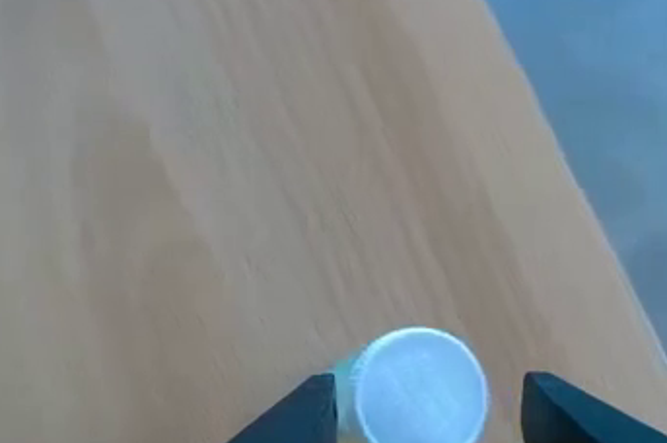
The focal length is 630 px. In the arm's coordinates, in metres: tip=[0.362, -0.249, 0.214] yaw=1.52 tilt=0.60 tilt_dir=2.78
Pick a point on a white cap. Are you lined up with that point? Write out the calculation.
White cap: pixel (413, 436)
Going straight down, the gripper lands at: (435, 398)
Gap right in the image ≈ -0.005 m
Gap up in the image ≈ -0.007 m
Image right, in the arm's axes = (cos(yaw), sin(yaw)) = (cos(1.52), sin(1.52)) = (0.051, 0.999)
Image up, in the arm's axes = (-sin(yaw), cos(yaw)) = (-0.999, 0.051)
Move = gap right × image right + gap up × image up = -0.005 × (0.051, 0.999) + (-0.007) × (-0.999, 0.051) = (0.007, -0.005) m
Target = tip + move = (0.362, -0.249) + (0.007, -0.005) = (0.369, -0.254) m
Distance to move = √(0.007² + (-0.005)²) = 0.009 m
Lined up (within 0.02 m)? 0.009 < 0.02, so yes
